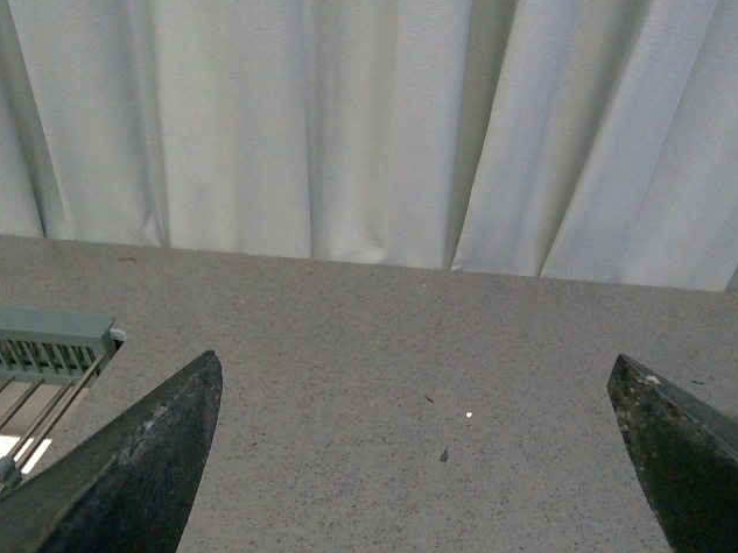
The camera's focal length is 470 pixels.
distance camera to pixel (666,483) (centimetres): 8.2
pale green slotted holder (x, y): (49,342)
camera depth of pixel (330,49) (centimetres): 52.8
